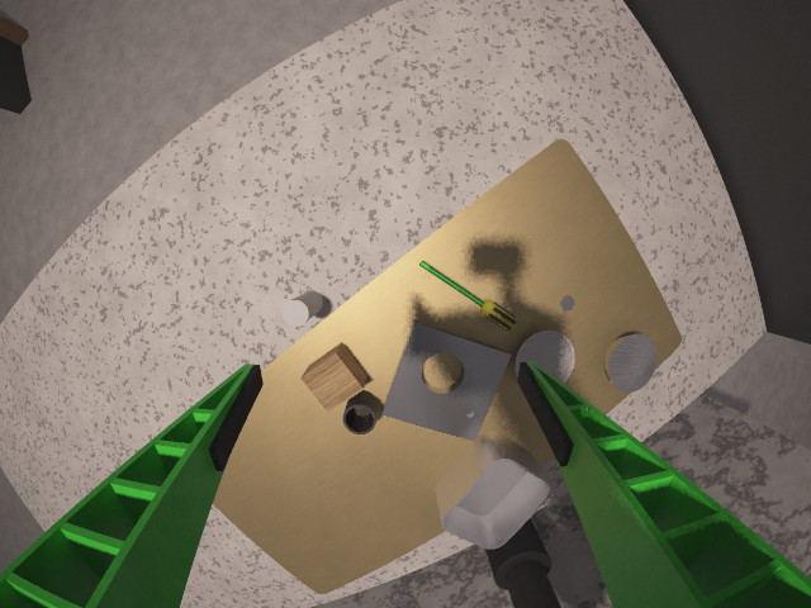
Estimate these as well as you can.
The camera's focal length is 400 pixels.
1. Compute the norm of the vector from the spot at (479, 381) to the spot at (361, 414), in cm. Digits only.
14
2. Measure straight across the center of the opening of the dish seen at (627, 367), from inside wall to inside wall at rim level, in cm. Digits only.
7
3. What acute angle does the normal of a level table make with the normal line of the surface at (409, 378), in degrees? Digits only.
0
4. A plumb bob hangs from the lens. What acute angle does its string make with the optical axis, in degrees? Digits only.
8
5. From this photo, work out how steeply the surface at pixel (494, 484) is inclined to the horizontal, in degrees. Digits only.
0
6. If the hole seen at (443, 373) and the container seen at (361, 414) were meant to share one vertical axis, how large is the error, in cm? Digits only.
10
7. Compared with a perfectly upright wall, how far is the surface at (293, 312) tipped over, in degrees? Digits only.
90
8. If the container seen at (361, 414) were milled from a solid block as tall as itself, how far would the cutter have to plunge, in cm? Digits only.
4
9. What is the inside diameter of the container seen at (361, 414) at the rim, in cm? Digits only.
3
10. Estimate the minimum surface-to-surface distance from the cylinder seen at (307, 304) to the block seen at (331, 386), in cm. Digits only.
4
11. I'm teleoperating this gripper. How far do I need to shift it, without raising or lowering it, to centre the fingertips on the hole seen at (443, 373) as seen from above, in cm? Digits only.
12
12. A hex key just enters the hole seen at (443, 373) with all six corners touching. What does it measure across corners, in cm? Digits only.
5
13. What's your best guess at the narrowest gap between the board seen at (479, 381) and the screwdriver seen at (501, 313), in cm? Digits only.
2
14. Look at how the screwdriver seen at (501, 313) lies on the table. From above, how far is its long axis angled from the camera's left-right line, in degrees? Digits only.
33
